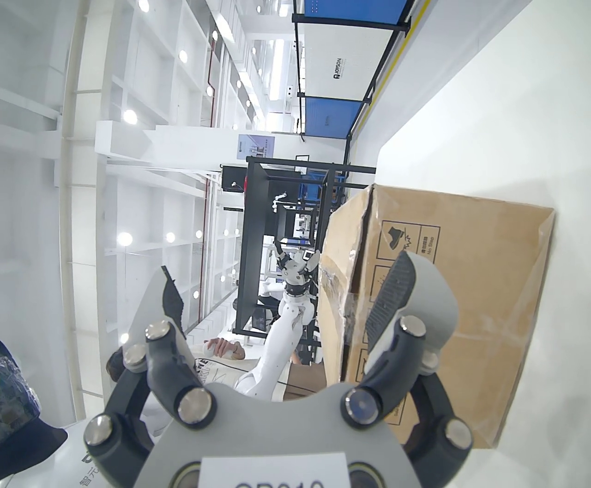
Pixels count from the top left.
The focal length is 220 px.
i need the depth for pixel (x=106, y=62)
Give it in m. Approximately 2.75 metres.
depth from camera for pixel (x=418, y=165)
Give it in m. It's 0.43 metres away.
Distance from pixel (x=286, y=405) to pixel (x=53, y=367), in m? Estimated: 5.13 metres.
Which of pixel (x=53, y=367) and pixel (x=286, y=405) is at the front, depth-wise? It looks like pixel (x=286, y=405) is nearer.
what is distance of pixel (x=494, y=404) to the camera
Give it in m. Approximately 0.19 metres.
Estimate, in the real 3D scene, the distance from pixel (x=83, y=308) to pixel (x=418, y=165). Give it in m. Best guess: 4.79 metres.
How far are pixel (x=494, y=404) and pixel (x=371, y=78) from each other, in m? Looks like 3.47 metres.
